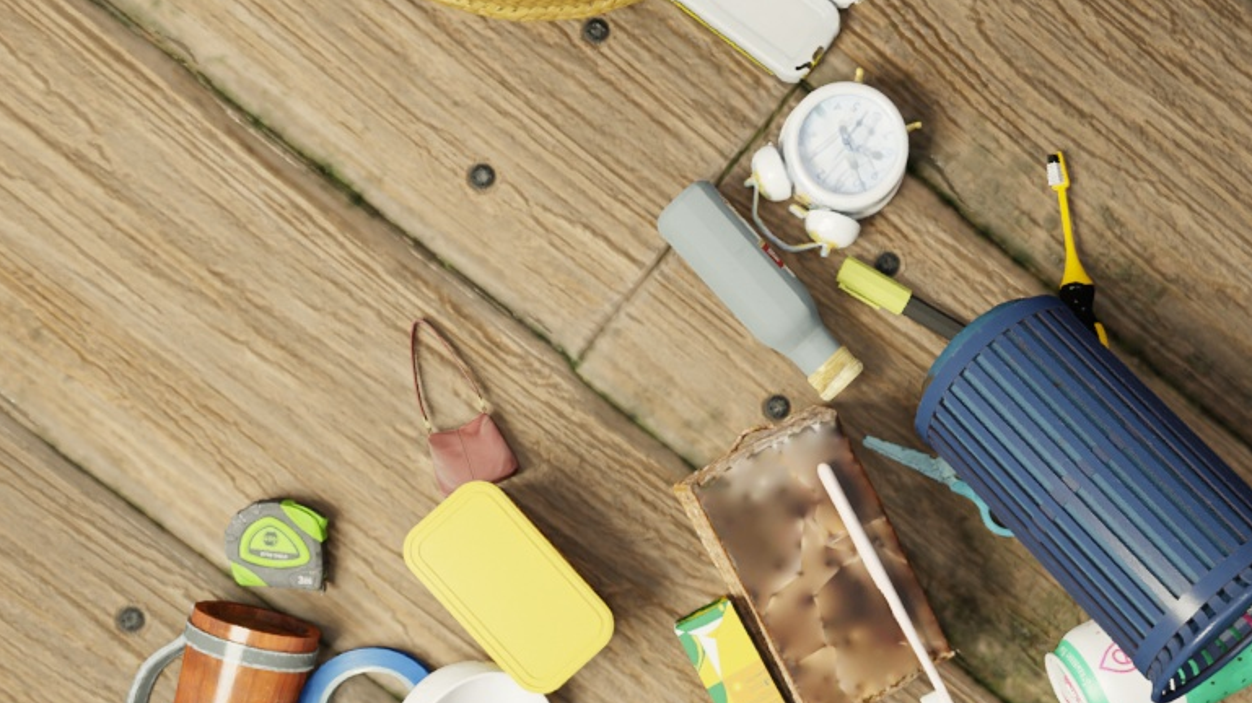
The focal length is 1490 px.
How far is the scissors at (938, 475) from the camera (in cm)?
103.8
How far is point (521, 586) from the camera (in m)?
0.93
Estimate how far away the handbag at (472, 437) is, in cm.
99.4
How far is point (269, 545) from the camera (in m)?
0.96
